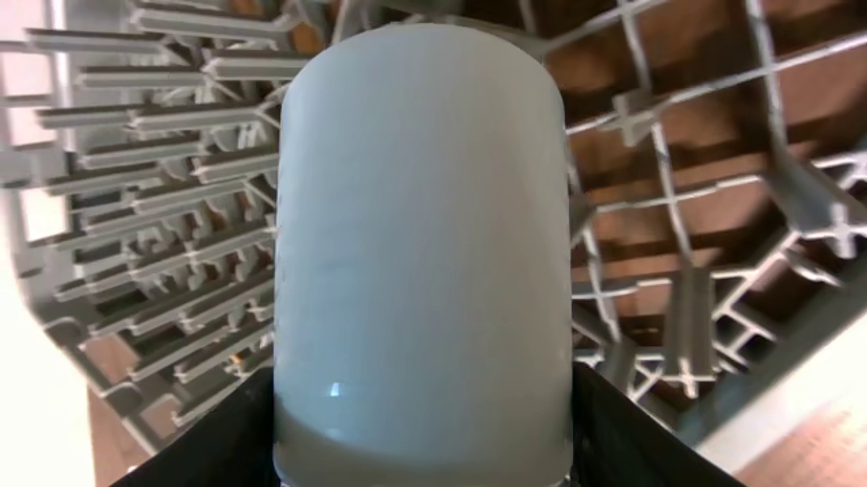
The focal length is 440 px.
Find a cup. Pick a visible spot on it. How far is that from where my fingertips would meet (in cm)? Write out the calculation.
Where the fingertips would meet: pixel (428, 402), depth ≈ 9.5 cm
Cup: pixel (421, 232), depth ≈ 7.4 cm
Ahead = object depth - fingertip depth = 7.4 - 9.5 = -2.1 cm
Right of the fingertips ≈ -0.1 cm
Down from the fingertips ≈ -3.6 cm
Total distance = √(ahead² + right² + down²) = √((-2.1)² + (-0.1)² + (-3.6)²) = 4.2 cm
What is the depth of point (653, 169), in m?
0.190
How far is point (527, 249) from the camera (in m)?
0.081
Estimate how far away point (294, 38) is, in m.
0.260
